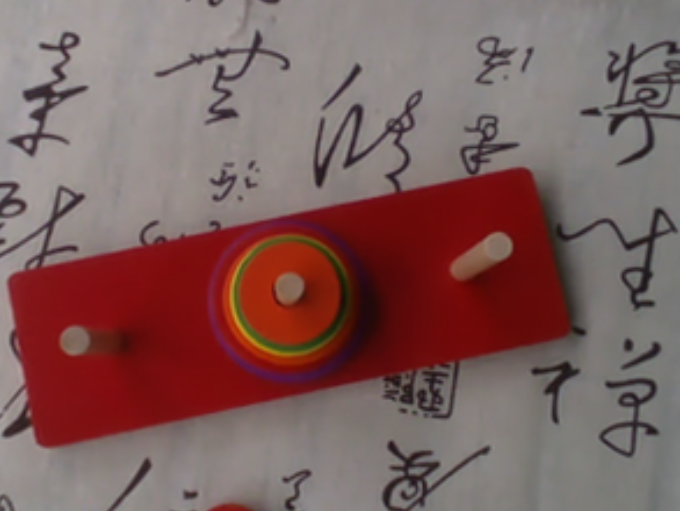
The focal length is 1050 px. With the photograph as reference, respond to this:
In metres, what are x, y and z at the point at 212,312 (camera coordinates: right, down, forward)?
(-0.041, 0.018, 0.332)

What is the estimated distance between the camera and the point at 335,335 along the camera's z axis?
0.313 metres

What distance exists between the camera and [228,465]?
1.134ft

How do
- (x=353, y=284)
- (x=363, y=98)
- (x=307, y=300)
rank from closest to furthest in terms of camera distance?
(x=307, y=300)
(x=353, y=284)
(x=363, y=98)

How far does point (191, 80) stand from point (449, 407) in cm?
14.3

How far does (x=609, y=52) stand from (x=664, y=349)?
0.103 metres

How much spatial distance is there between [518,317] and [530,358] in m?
0.017

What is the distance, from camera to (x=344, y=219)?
13.60 inches

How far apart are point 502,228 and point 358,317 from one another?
0.187ft

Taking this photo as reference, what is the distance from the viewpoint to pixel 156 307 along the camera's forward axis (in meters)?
0.339

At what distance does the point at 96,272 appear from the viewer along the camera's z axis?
33.9cm

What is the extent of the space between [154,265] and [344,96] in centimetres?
8.9

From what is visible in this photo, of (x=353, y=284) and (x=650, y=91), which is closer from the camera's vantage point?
(x=353, y=284)

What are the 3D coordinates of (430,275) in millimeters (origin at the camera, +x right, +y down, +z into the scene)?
(30, 7, 345)

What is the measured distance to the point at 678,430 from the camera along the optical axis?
35.2 centimetres

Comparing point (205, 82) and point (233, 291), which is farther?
point (205, 82)

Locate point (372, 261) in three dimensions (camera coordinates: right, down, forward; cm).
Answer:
(1.1, 0.2, 34.5)

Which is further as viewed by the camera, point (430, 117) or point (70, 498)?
point (430, 117)

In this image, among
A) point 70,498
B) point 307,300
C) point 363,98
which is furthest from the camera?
point 363,98

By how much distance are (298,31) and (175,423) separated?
141 millimetres

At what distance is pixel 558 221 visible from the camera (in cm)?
36.0

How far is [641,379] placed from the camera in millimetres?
354

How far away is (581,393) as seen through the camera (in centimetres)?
35.3
